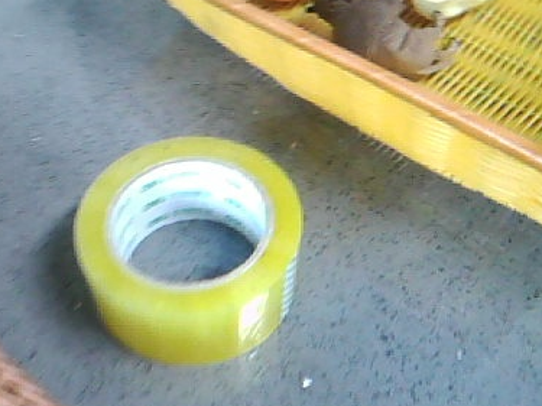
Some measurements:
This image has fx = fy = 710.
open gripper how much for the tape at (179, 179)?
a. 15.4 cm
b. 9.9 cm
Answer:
b
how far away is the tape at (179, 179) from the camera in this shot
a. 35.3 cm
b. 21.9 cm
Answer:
a
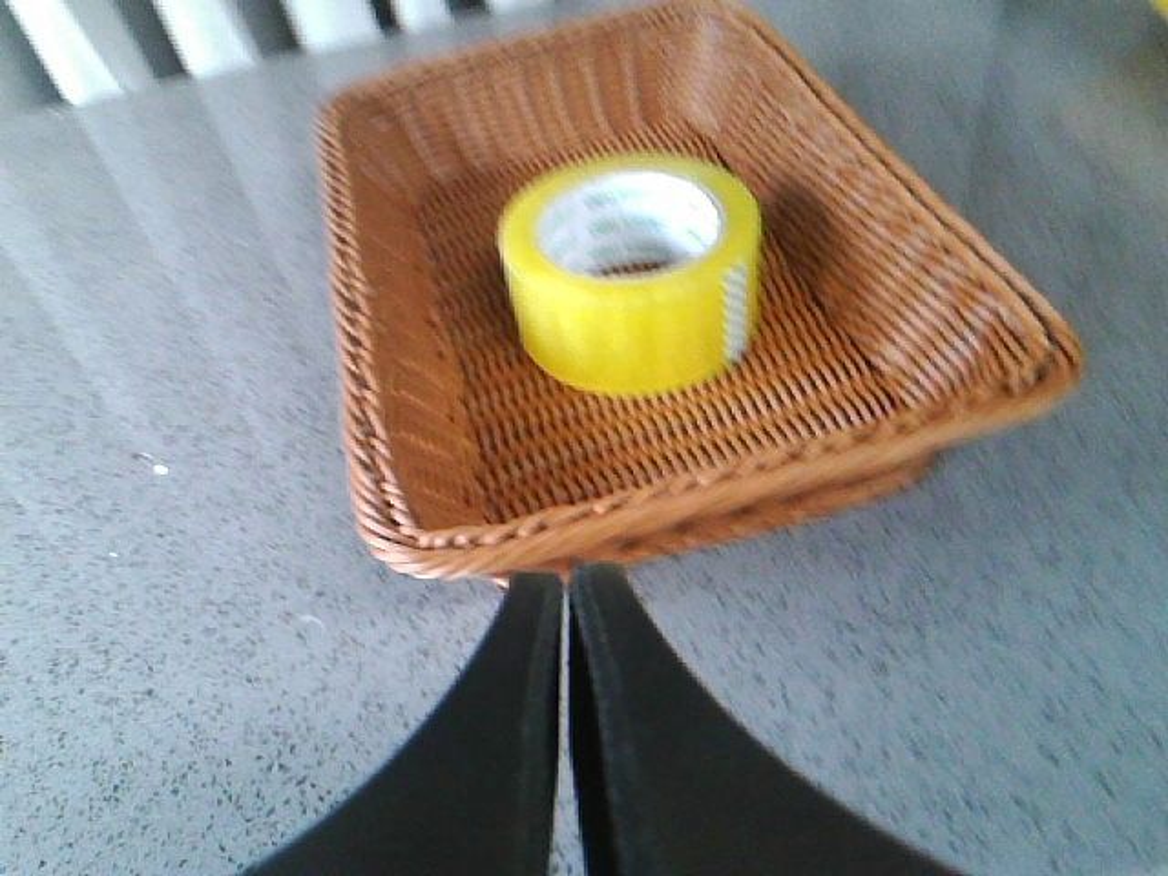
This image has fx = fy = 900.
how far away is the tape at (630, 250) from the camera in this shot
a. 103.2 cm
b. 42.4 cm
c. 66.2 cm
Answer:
b
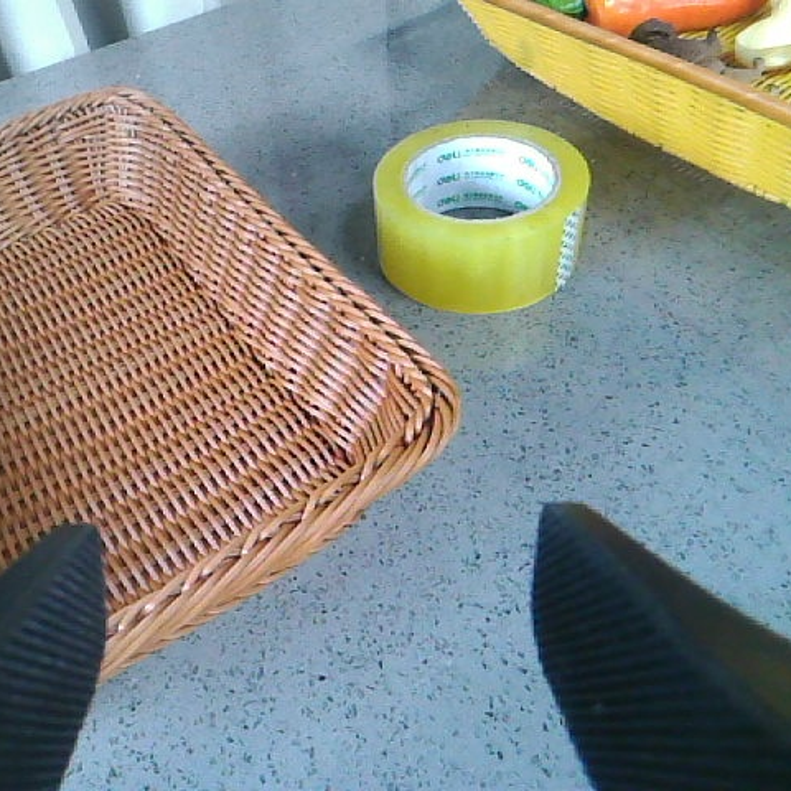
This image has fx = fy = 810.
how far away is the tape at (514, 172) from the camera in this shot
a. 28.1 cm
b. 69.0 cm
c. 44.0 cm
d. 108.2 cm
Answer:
c
